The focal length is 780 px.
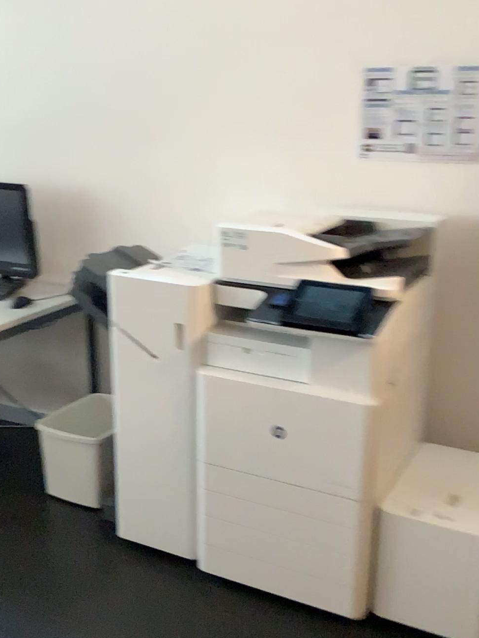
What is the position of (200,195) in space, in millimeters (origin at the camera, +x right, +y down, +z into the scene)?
(-154, -485, 3107)

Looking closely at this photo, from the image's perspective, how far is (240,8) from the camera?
2844 millimetres

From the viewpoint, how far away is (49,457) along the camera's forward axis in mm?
3361

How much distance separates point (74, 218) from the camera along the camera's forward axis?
342cm

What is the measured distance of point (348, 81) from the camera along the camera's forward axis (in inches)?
107

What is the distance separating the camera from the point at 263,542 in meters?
2.44

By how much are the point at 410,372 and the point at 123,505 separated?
1.19 m

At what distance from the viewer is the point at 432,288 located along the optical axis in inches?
93.3

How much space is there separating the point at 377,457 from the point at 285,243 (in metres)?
0.68

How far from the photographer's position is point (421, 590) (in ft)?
7.39

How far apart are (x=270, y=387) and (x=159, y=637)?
2.74 ft

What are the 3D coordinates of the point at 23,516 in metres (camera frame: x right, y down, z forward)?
(-0.83, 0.76, 2.98)

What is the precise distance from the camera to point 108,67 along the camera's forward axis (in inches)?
124

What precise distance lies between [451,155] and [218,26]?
0.98m

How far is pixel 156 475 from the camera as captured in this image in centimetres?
264

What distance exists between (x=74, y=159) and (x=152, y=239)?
496 mm

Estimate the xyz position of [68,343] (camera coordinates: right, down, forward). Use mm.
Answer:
(-793, 113, 3605)

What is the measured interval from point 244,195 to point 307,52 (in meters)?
0.56
